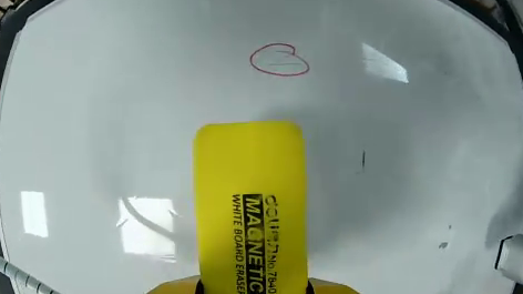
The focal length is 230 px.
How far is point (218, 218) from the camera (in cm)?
9.0
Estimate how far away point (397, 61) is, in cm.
17.4
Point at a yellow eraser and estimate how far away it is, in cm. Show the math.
Pixel: (250, 163)
Endpoints: (199, 238), (305, 233)
Size in the image = sqrt((305 - 199)^2 + (238 - 233)^2) = 106 px
Real size: about 4.2 cm
Depth = focal length * real size / size in the image = 230 * 4.2 / 106 = 9.1 cm
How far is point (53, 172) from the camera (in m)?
0.170
